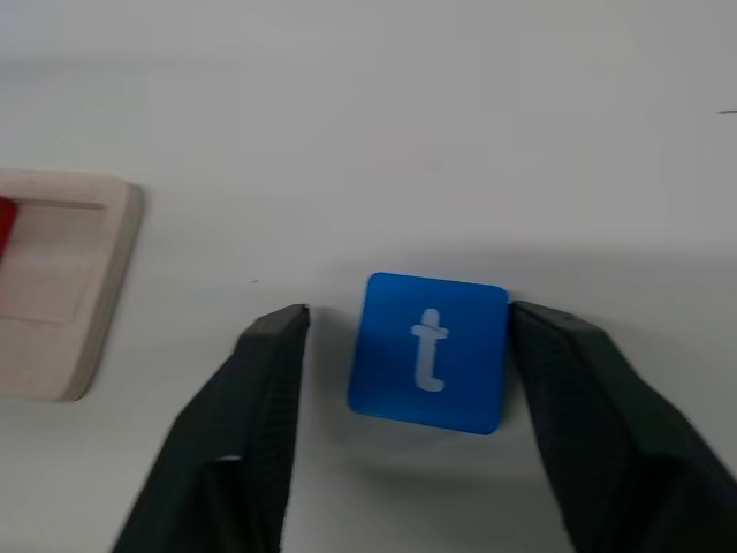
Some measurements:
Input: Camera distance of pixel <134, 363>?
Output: Around 11.8cm.
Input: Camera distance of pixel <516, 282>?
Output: Around 11.4cm.
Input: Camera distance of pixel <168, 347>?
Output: Around 11.9cm.
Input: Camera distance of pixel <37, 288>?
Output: Around 12.3cm.
